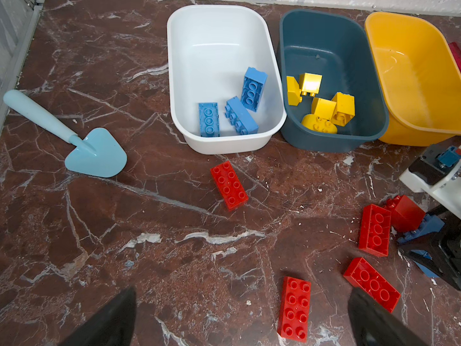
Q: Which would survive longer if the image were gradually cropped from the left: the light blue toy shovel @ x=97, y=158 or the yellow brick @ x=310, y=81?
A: the yellow brick
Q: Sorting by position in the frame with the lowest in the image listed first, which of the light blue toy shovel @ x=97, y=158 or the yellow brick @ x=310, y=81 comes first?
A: the light blue toy shovel
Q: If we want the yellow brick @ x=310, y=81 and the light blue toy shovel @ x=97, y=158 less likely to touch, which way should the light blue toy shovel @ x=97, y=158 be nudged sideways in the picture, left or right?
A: left
